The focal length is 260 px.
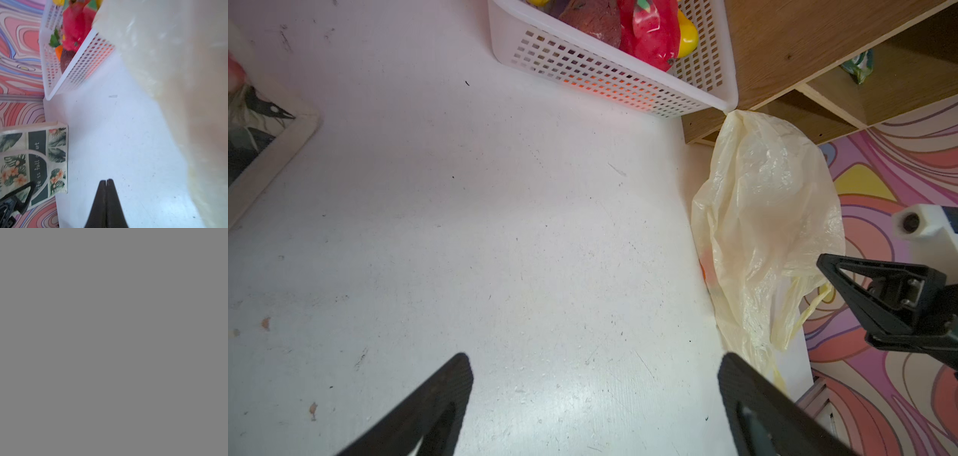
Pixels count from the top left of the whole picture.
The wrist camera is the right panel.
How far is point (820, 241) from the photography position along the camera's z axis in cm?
34.9

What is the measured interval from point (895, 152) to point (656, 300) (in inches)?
22.25

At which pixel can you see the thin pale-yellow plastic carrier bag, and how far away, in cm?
[760, 204], 35.8 cm

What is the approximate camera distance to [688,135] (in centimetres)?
45.1

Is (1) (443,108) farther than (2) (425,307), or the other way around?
(1) (443,108)

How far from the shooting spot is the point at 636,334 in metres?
0.330

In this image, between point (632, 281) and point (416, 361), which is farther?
point (632, 281)

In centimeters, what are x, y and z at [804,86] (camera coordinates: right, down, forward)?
(26.8, -16.4, 32.6)

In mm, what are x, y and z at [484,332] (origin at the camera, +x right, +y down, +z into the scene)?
(-104, 95, 239)

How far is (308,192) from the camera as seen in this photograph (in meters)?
0.192

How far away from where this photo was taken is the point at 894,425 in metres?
0.504

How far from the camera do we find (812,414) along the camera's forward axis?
53.4 cm

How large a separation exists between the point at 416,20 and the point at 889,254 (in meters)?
0.839

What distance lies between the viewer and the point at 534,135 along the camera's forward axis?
0.984ft

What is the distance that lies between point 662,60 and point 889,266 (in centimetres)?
31.0

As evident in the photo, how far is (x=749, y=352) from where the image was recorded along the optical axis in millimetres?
393

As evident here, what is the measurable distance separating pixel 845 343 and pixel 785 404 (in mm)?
731

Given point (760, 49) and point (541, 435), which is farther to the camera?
point (760, 49)
